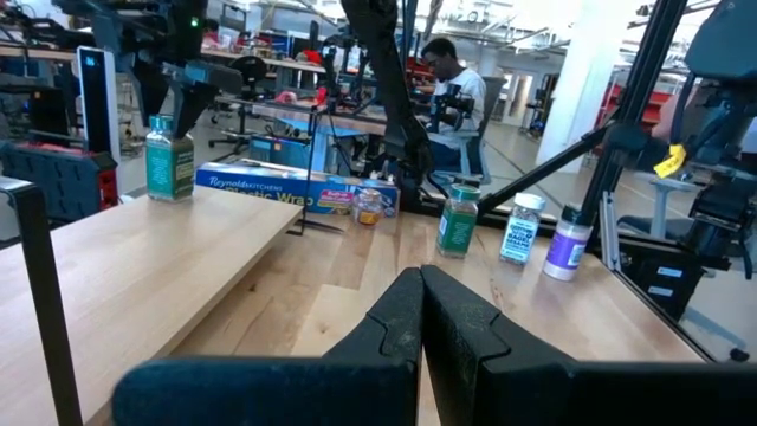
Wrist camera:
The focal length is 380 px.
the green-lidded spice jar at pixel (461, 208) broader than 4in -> nope
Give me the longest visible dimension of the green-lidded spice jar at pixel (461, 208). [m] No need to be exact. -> 0.11m or so.
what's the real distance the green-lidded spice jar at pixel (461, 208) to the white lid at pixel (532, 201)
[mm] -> Approximately 111mm.
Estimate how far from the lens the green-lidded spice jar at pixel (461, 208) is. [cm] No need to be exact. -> 57cm.
